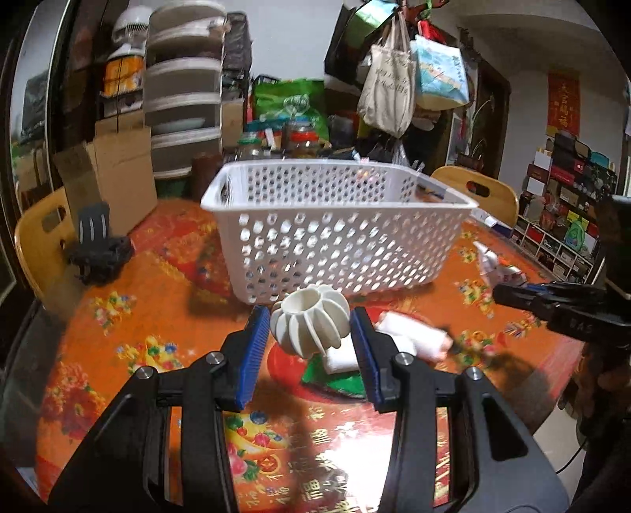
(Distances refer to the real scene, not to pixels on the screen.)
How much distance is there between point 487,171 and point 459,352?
10.660 feet

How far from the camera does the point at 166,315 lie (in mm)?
237

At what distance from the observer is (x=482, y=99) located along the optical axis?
167.5 centimetres

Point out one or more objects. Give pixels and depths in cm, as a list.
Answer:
- white roll (414, 339): 19.1 cm
- white ribbed ball (311, 324): 11.5 cm
- perforated white basket (335, 240): 22.2 cm
- table (130, 315): 22.5 cm

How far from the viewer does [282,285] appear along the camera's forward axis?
242mm

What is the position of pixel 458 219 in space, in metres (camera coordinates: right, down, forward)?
(0.172, -0.035, 0.242)

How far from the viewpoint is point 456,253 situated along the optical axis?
1.285 feet

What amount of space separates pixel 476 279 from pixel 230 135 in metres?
1.05

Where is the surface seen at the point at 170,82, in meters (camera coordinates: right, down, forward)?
(-0.351, -0.425, 0.433)

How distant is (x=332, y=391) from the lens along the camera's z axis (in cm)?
17.3

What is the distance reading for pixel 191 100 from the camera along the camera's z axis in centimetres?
47.7

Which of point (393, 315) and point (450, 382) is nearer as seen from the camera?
point (450, 382)

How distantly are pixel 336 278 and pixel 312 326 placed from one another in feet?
0.44

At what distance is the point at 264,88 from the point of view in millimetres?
1035

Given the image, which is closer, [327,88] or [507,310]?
[507,310]

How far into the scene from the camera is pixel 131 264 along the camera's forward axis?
0.31 meters

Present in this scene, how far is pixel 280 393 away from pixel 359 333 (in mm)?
121

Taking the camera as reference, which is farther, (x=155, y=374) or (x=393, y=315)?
(x=393, y=315)
